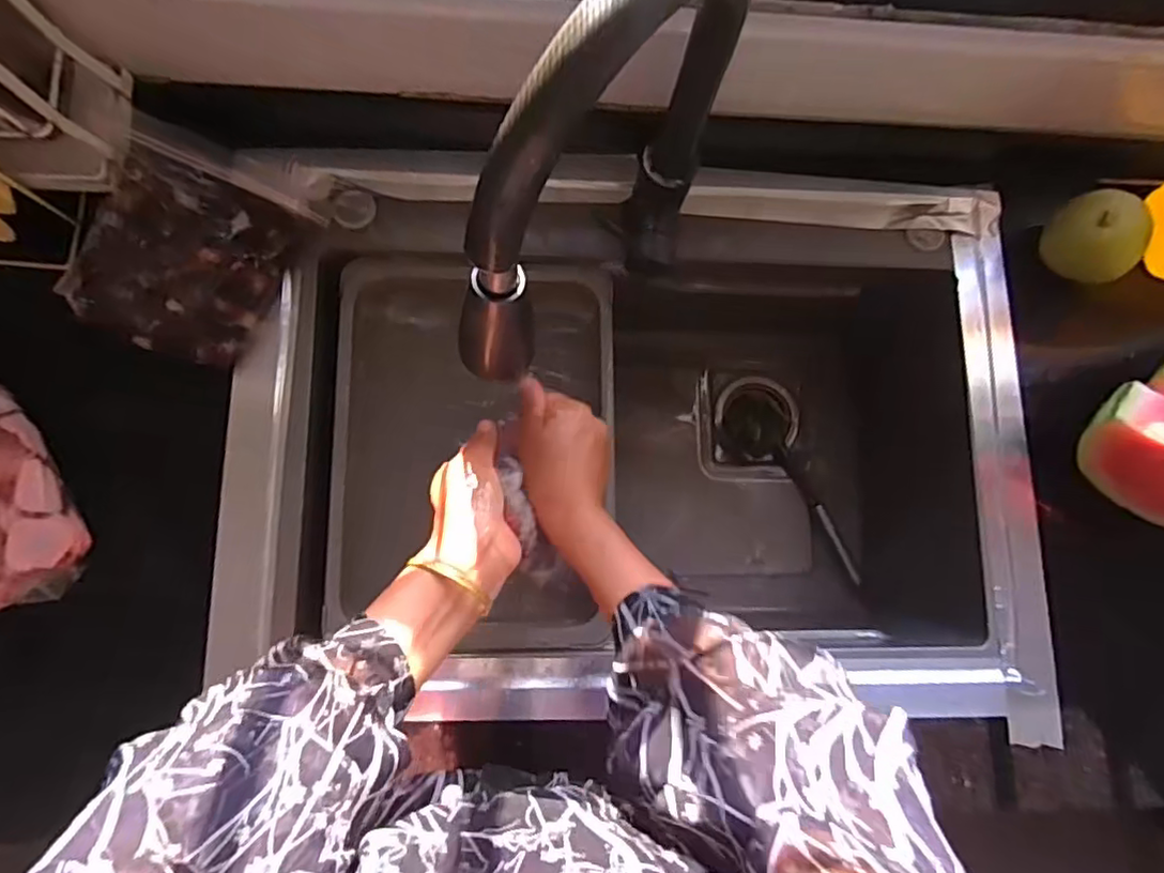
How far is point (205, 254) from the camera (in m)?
0.50
